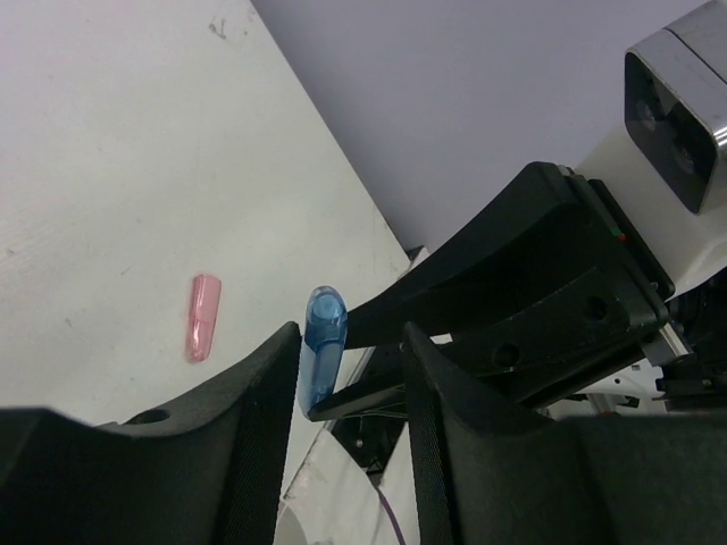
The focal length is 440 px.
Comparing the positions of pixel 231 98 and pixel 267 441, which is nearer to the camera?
pixel 267 441

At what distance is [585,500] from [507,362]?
0.120 meters

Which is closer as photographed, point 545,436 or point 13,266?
point 545,436

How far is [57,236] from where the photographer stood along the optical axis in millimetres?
357

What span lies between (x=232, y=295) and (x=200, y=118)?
0.206 m

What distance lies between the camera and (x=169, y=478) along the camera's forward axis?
5.9 cm

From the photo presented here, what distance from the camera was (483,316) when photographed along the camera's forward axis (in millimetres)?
199

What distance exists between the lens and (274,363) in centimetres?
11.3

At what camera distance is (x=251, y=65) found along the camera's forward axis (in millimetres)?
584

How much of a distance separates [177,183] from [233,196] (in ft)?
0.220

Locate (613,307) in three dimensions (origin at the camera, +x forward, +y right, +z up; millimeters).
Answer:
(128, 71, -9)

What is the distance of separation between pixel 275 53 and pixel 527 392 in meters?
0.618

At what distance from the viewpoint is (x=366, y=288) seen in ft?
2.156

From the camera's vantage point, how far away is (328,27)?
64.7 centimetres

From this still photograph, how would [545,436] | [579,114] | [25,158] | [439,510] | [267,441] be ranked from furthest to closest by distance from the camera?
[579,114] → [25,158] → [267,441] → [439,510] → [545,436]

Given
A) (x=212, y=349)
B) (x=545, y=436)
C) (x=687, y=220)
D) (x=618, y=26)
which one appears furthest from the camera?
(x=618, y=26)

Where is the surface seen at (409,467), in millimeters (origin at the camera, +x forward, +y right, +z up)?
(630, 55, -273)

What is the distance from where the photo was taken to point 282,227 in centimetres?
55.6

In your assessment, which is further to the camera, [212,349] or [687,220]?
[212,349]

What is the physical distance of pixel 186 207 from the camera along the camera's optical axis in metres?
0.457

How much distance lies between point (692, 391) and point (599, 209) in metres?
0.389

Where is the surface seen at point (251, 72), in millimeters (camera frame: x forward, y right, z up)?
(581, -157, 269)

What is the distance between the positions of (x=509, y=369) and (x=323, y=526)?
42.5 centimetres
